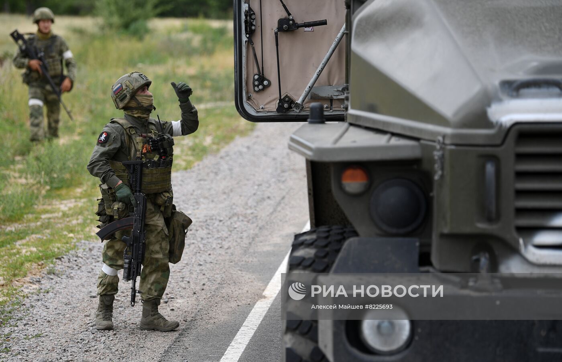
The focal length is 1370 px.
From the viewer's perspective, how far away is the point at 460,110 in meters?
5.38

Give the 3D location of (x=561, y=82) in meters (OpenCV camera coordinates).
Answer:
(1.11, -0.39, 5.39)

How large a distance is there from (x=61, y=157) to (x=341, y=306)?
14928mm

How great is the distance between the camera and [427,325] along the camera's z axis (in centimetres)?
526

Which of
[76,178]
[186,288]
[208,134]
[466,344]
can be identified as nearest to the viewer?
[466,344]

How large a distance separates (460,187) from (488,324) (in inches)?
21.3

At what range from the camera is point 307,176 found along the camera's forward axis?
290 inches

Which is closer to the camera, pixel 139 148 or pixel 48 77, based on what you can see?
pixel 139 148

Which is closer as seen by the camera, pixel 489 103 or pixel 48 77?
pixel 489 103

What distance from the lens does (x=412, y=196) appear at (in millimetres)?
5668

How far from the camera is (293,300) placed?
6.12m

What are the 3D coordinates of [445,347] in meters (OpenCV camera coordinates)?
(0.64, 0.65, 5.29)

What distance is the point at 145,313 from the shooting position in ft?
32.6

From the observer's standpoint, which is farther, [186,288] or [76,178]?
[76,178]

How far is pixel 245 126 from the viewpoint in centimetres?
2848

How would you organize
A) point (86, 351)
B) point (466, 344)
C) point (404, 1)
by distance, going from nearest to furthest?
point (466, 344)
point (404, 1)
point (86, 351)

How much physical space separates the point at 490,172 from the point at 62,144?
1799 centimetres

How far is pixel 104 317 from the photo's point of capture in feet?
32.8

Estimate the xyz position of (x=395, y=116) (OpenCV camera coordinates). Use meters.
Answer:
(0.52, -0.29, 6.17)

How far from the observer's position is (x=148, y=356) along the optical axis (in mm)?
9102

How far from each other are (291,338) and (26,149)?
55.6ft

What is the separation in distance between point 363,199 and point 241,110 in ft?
16.9

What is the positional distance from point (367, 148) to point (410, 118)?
0.41 metres
